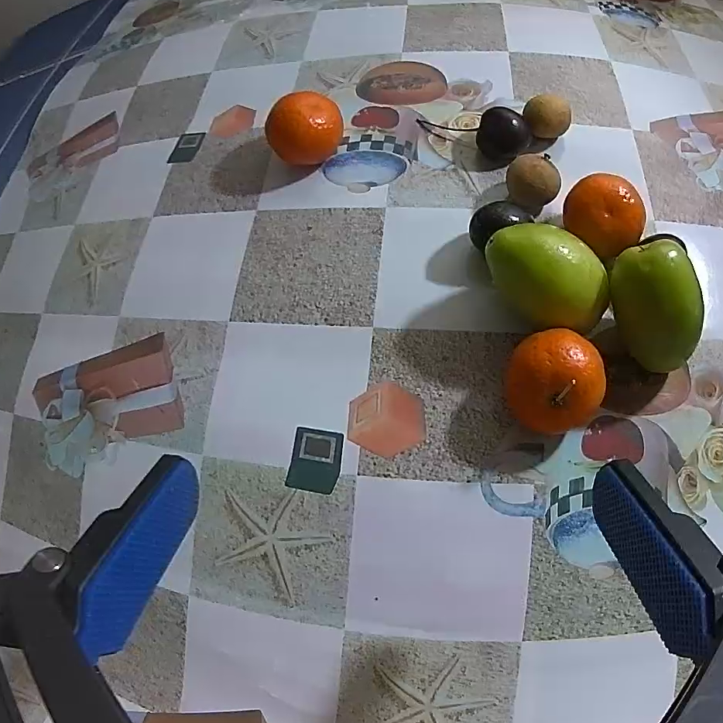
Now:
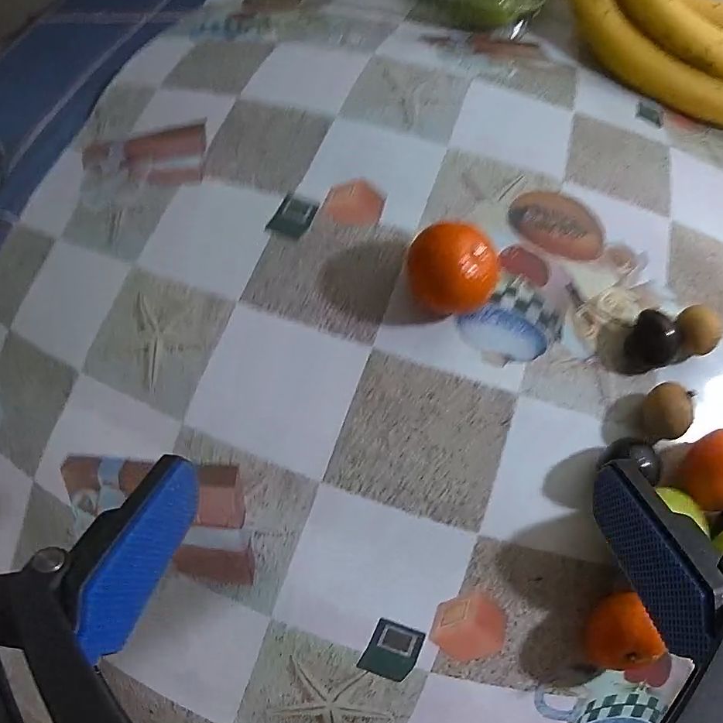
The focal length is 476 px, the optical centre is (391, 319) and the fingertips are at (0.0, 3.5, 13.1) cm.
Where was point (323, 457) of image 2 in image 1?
[228, 301]
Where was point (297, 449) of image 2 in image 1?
[207, 304]
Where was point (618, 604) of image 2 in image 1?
[522, 348]
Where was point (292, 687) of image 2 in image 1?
[233, 526]
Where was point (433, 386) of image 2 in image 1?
[309, 221]
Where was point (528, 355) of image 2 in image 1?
[389, 177]
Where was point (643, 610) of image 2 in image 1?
[549, 338]
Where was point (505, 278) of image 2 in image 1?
[359, 130]
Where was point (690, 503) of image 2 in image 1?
[578, 244]
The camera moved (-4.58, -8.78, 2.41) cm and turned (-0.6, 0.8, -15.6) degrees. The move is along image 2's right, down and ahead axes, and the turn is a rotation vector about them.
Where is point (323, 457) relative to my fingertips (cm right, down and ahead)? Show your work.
Match in image 1: (228, 301)
Lens distortion: small
Corrected for the turn = (228, 301) rotated by (0.6, -0.8, 15.6) degrees = (232, 252)
Shift in y = 252 - 457 = -205 px
Pixels from centre = 252 - 319 = -67 px
Depth = (focal length * move down - pixels from centre * move ahead) / shift = (476 * (-8.78) - (-67) * 2.41) / (-205) = (-4179.28 - (-161.47)) / (-205) = -4017.81 / (-205) = 19.6 cm
Right of the camera: about -2.9 cm
Down from the camera: about 5.9 cm
Offset = (right, down, depth) - fingertips = (-2.9, 5.9, 19.6) - (0.0, 3.5, 13.1) = (-2.9, 2.4, 6.5) cm
Is that point where the fingertips would close? no
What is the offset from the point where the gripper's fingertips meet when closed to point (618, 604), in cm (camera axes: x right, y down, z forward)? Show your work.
Match in image 1: (522, 348)
Lens distortion: too large to triangulate
Depth: about 14.1 cm
Right of the camera: about 8.5 cm
Down from the camera: about 10.7 cm
Offset = (right, down, depth) - fingertips = (8.5, 10.7, 14.1) - (0.0, 3.5, 13.1) = (8.5, 7.2, 1.0) cm
Is that point where the fingertips would close? no
